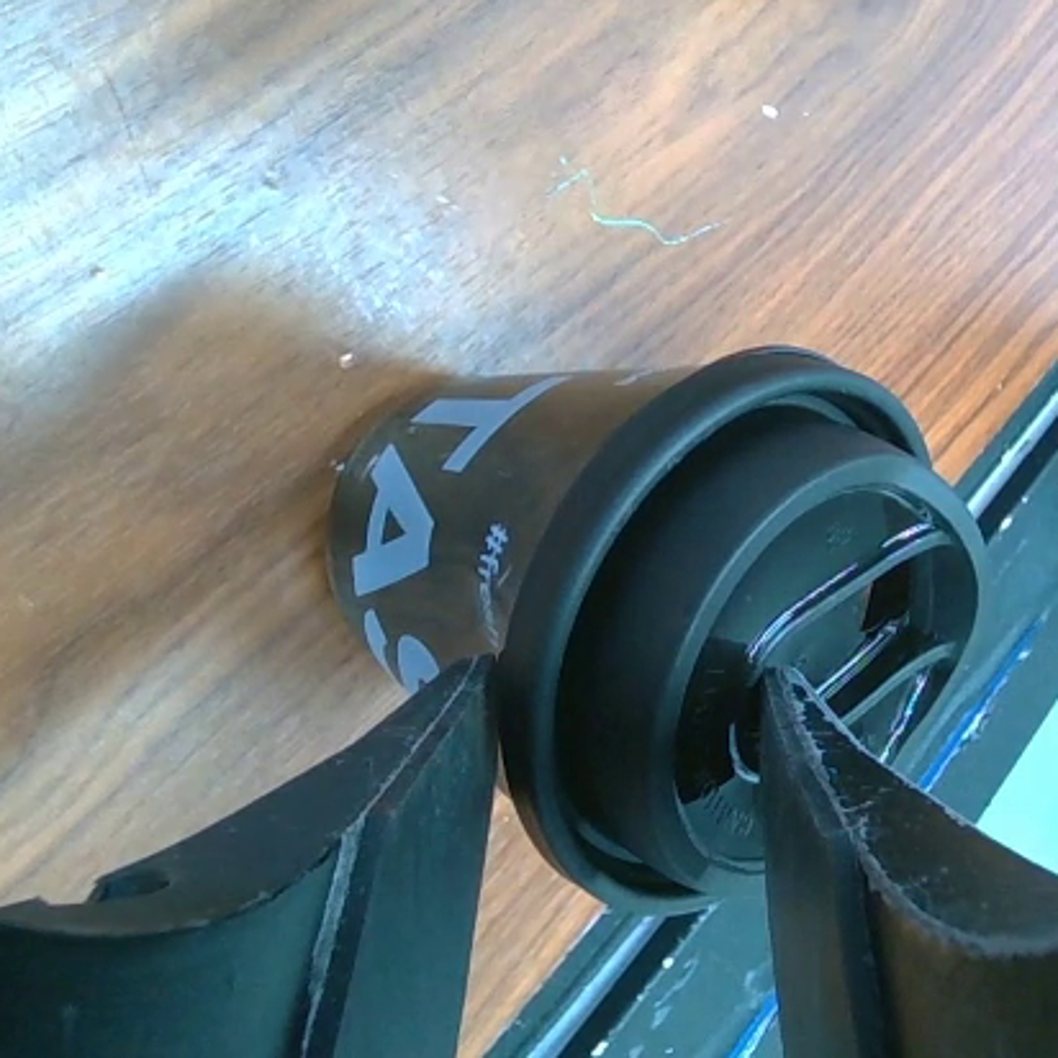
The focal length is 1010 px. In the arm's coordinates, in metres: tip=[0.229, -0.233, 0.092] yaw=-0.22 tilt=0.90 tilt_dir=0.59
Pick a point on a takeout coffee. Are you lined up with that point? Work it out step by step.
Takeout coffee: at (689, 638)
Going straight down, the gripper lands at: (623, 682)
Gap right in the picture ≈ -0.007 m (measured parallel to the ground, though from here the point appears right of the landing spot)
Gap up in the picture ≈ 0.015 m
Picture right, in the arm's axes = (cos(yaw), sin(yaw)) = (cos(-0.22), sin(-0.22)) = (0.976, -0.218)
Picture up, in the arm's axes = (-sin(yaw), cos(yaw)) = (0.218, 0.976)
Move = gap right × picture right + gap up × picture up = -0.007 × (0.976, -0.218) + 0.015 × (0.218, 0.976) = (-0.004, 0.016) m
New position = tip + move = (0.229, -0.233) + (-0.004, 0.016) = (0.225, -0.217) m
Distance to move = √((-0.004)² + 0.016²) = 0.016 m
Lined up (within 0.02 m)? 0.016 < 0.02, so yes
